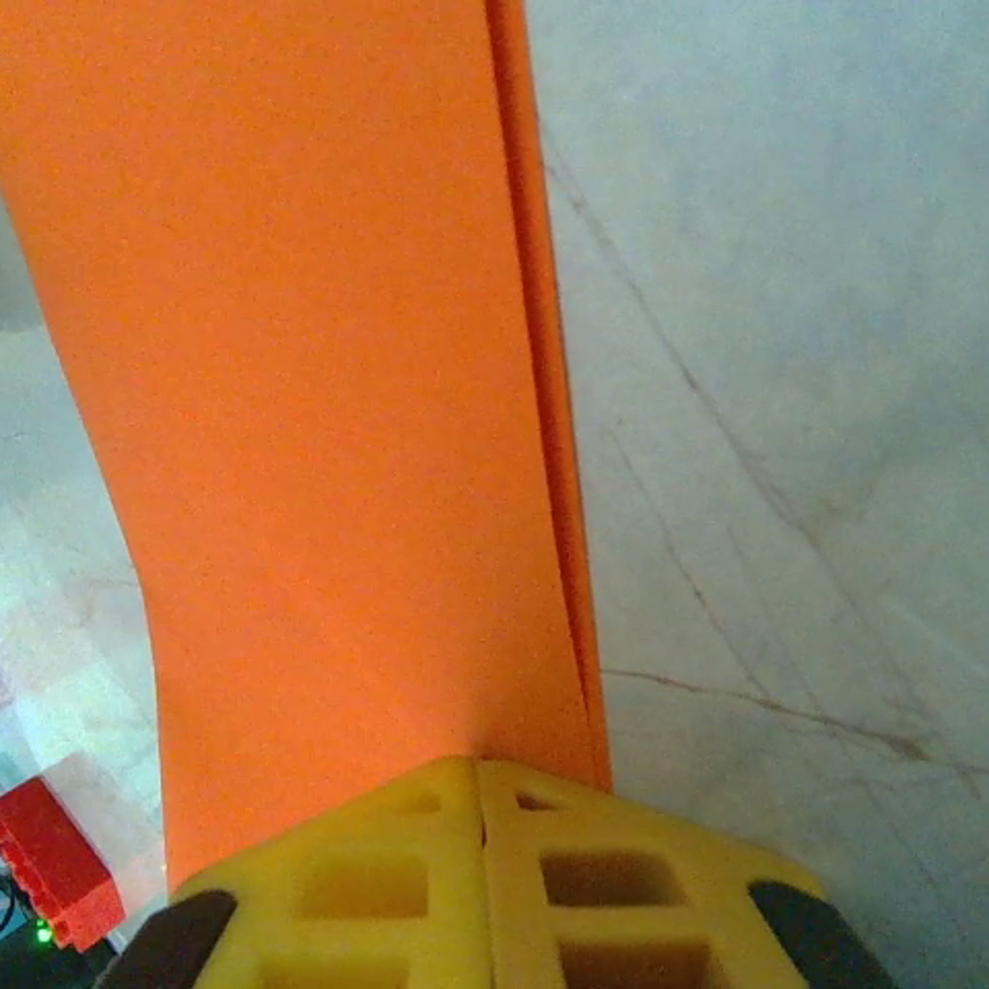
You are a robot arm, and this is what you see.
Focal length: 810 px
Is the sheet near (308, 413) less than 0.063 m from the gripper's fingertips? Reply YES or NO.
YES.
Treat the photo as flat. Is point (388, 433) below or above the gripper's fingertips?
Above.
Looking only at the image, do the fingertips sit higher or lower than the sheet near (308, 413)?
Lower.
